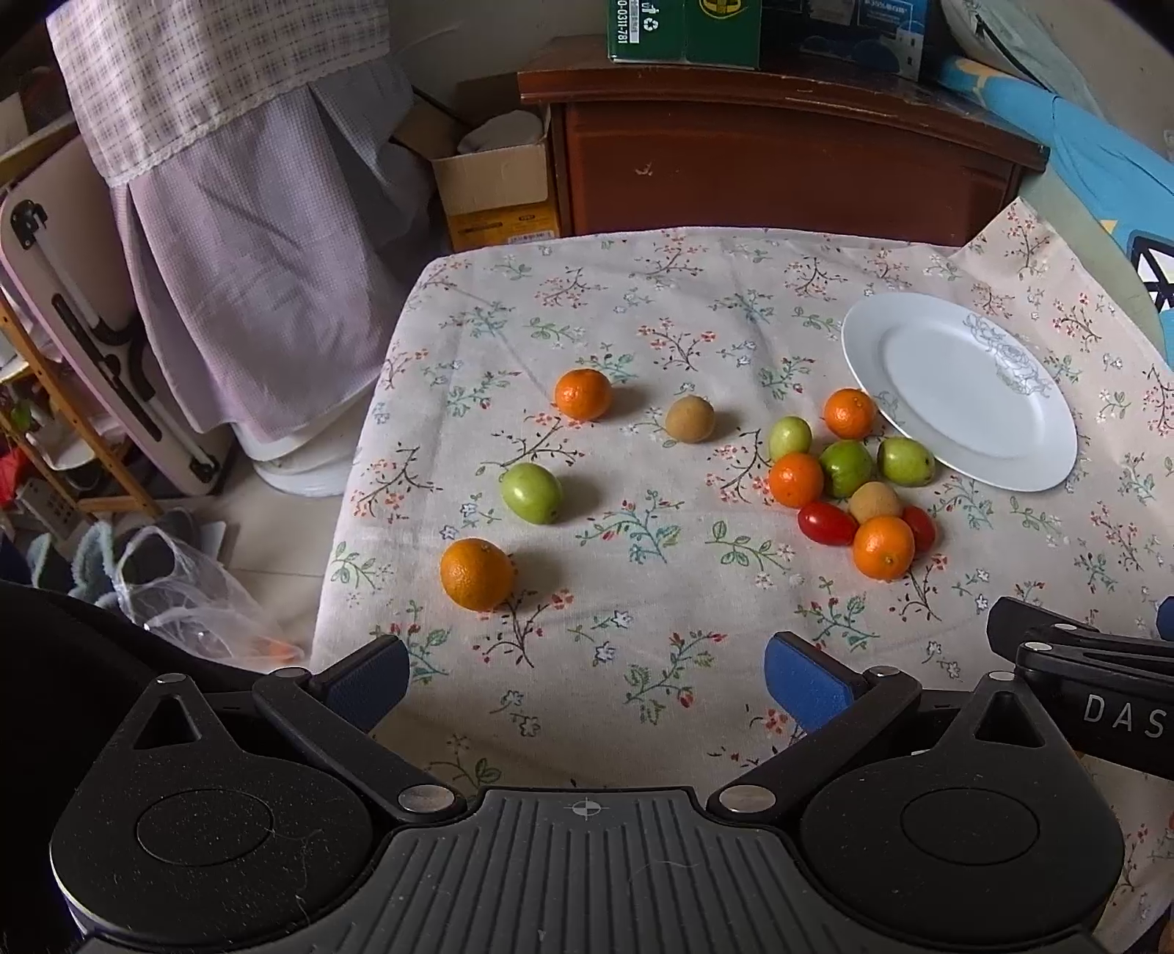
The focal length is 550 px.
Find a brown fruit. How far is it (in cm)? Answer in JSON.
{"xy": [690, 419], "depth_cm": 30.0}
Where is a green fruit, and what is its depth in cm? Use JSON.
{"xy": [530, 494], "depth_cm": 27.3}
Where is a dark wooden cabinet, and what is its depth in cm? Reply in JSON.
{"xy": [771, 155], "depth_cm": 37.8}
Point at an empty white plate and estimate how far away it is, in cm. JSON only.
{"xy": [962, 390], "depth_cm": 32.8}
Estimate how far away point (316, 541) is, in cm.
68.7
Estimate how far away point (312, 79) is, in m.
0.357
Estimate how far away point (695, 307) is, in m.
0.388
